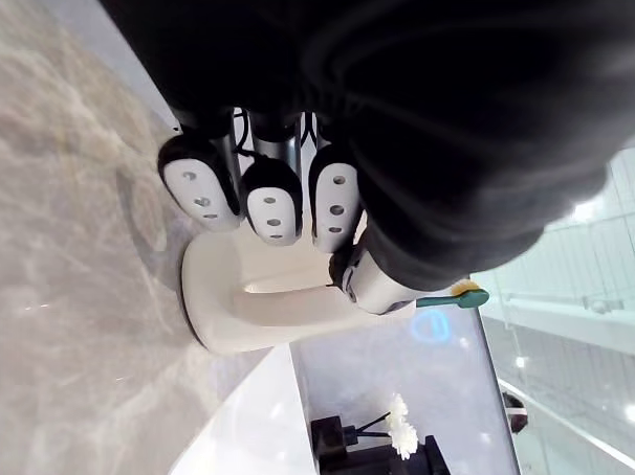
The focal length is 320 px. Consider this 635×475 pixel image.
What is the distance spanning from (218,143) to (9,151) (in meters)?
0.067

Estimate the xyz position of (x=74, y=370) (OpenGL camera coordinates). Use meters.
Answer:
(-0.071, -0.039, -0.094)

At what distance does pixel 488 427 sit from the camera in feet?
1.606

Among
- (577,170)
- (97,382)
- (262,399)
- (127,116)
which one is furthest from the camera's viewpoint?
(262,399)

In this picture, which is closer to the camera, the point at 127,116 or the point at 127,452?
the point at 127,452

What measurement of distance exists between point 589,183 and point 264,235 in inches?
3.74

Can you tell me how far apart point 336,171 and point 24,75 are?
117 mm

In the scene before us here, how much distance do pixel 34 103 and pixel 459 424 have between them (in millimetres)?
606

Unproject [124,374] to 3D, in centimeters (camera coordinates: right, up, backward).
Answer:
(-7.1, -5.0, -11.6)

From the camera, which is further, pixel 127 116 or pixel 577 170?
pixel 127 116

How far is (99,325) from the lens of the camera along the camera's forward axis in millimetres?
111

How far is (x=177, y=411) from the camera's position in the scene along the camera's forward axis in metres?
0.140

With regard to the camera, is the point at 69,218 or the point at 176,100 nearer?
the point at 176,100

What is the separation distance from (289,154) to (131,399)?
104 millimetres

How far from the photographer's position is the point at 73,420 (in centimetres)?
8.6

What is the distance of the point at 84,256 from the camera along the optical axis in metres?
0.111

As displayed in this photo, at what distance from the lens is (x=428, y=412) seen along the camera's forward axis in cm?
49.3

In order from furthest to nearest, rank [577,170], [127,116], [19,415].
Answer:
[127,116] > [19,415] > [577,170]

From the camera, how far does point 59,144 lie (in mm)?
121

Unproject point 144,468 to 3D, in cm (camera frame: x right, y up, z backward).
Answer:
(-6.2, -8.3, -11.3)

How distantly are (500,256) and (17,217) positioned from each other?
0.128 m

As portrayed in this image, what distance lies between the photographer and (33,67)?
115mm

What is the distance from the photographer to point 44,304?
3.48 inches
